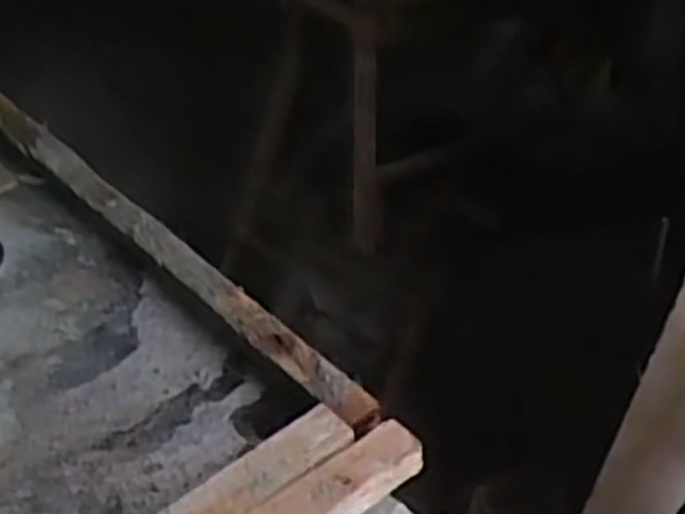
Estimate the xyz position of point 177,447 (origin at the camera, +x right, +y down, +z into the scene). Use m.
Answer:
(-0.168, 0.194, 0.868)

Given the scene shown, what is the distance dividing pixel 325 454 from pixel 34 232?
0.527 m

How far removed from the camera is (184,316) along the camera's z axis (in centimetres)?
98.1

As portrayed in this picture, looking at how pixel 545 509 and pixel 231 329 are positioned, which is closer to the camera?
pixel 231 329

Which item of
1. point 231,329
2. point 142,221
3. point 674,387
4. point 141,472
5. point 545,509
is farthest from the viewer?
point 545,509

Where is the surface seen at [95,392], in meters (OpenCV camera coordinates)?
(-0.264, 0.145, 0.915)

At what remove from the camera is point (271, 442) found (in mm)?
815

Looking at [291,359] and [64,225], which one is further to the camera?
[64,225]

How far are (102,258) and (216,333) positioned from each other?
201 mm

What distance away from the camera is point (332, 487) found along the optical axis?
0.792 meters

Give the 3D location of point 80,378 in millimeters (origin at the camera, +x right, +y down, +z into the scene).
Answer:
(-284, 132, 928)

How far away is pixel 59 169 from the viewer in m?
1.160

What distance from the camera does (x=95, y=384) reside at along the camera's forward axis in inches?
36.34

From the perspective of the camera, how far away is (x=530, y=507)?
195.9cm

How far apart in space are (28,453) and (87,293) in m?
0.233

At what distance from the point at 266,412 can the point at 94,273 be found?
12.13 inches

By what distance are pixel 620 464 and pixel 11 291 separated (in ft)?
3.339

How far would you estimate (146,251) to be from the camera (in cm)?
103.3

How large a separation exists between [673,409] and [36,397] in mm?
986

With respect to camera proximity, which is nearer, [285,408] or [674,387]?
[285,408]

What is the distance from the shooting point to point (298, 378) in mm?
889

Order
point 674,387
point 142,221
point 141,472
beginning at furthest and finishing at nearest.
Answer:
1. point 674,387
2. point 142,221
3. point 141,472

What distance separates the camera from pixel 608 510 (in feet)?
4.810
